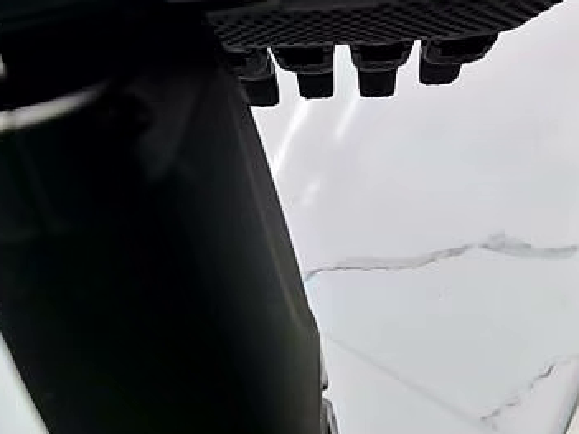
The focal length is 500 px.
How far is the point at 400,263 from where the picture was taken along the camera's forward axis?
19.37 inches

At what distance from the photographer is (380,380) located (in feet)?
1.597

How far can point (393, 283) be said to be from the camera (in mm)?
492

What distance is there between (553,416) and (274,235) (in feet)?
1.549

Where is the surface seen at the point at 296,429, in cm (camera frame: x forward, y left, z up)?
(7.1, -0.1, -3.0)

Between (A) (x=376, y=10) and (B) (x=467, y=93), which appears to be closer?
(A) (x=376, y=10)

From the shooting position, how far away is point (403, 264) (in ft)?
1.611

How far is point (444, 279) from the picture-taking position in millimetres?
477

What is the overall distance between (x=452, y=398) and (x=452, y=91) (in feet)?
0.986

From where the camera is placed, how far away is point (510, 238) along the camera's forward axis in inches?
18.18

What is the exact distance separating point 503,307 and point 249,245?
1.490 feet

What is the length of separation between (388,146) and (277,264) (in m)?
0.460

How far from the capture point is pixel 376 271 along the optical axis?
49.8 centimetres

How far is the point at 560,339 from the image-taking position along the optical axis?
440 mm

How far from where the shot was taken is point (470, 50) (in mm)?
106

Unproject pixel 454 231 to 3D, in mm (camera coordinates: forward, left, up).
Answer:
(479, -163, -15)

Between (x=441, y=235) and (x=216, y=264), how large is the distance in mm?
453

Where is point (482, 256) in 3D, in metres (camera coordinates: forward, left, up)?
(0.468, -0.187, -0.038)

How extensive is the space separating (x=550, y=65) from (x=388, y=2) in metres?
0.488

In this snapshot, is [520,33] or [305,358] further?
[520,33]

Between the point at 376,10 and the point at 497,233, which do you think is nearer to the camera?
the point at 376,10
